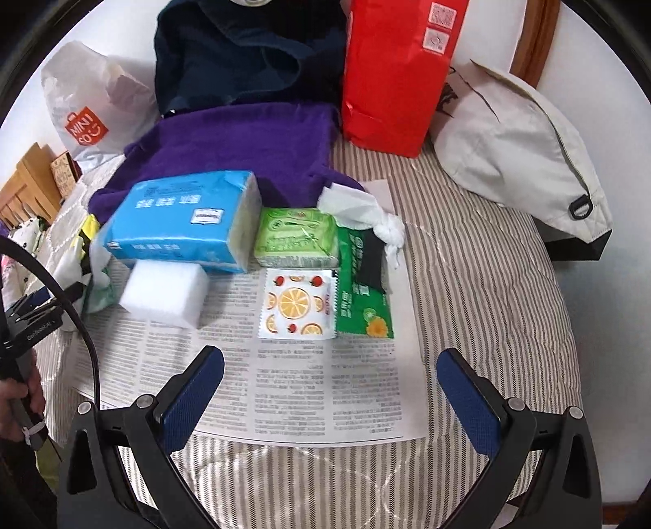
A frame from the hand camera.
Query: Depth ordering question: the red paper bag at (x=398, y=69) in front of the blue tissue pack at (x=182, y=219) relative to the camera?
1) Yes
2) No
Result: 2) No
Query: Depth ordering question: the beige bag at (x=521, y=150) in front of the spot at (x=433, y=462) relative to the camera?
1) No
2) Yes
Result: 1) No
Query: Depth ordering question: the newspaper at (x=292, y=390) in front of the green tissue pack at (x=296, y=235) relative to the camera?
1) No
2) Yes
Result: 2) Yes
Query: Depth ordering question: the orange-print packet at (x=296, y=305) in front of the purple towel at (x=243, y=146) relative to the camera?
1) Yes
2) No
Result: 1) Yes
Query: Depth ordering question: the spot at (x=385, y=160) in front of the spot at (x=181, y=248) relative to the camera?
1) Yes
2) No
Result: 2) No
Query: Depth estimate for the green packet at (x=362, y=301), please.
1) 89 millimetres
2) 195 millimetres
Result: 2) 195 millimetres
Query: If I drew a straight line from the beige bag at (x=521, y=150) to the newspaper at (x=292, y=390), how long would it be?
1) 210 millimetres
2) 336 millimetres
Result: 2) 336 millimetres
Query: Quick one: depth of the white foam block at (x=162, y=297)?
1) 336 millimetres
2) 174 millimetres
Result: 2) 174 millimetres
